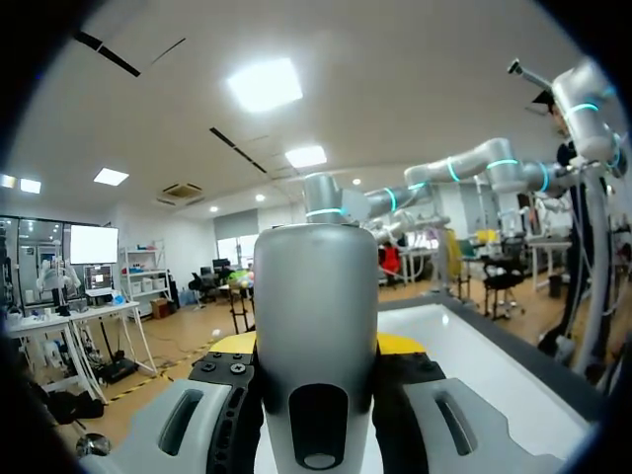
Relative to the camera, the point at (421, 245) sits at a depth of 13 feet.
The photo places the point at (164, 244) at a depth of 13 feet.
Looking through the camera, the point at (464, 269) is about 8 feet away.
The distance between the lens and the point at (258, 148) is 9 feet.
The point at (251, 311) is at a depth of 12 feet.
Looking at the point at (442, 168) and the probe at (317, 317), what sits nearer the lens is the probe at (317, 317).
From the viewpoint of this photo, the point at (355, 133) is 9 feet away.
